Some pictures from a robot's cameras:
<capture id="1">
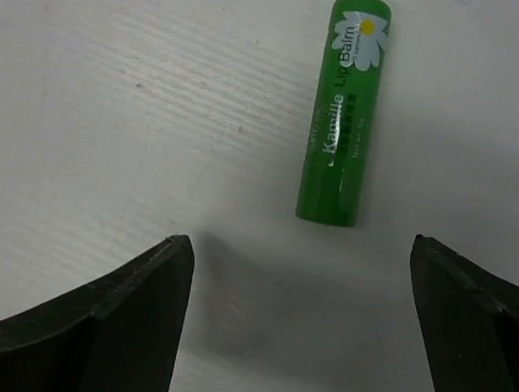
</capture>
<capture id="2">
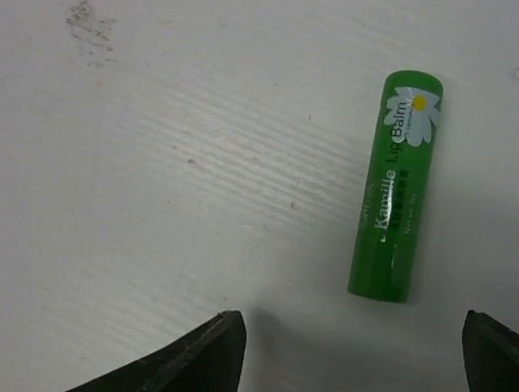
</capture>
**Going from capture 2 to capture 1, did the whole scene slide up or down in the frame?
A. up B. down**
A

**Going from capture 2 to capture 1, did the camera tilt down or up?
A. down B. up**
A

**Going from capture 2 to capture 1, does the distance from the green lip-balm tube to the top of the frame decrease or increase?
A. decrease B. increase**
A

